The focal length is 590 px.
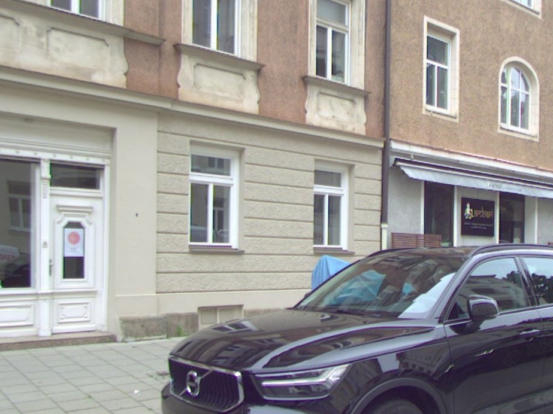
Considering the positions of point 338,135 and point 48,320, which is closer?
point 48,320

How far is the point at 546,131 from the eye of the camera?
55.6 ft

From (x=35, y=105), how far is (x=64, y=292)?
8.85ft

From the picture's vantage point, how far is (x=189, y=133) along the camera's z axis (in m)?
10.3

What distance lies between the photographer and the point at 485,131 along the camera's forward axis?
50.1 feet

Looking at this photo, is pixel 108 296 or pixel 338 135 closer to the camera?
pixel 108 296

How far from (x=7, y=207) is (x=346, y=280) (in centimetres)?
1093

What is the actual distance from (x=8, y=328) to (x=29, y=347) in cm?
61

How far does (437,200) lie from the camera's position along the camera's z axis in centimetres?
1493

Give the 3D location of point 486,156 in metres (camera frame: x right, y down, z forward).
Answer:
(5.30, -1.22, 14.98)

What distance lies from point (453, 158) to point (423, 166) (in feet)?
5.03

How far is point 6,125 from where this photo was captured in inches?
348

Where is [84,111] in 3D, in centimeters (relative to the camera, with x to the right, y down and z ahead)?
(-288, -137, 922)

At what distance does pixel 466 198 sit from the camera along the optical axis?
48.8ft

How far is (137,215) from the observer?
31.6ft

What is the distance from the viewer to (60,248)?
9.23 m

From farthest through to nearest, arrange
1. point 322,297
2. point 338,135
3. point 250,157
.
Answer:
1. point 338,135
2. point 250,157
3. point 322,297

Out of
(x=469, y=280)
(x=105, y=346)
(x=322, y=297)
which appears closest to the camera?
(x=469, y=280)

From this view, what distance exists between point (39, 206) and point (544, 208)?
13634 millimetres

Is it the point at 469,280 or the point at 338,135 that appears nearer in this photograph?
the point at 469,280

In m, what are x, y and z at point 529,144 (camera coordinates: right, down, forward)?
(7.06, -1.67, 16.47)

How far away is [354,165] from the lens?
12.6 m

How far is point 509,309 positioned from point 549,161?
14.4 m
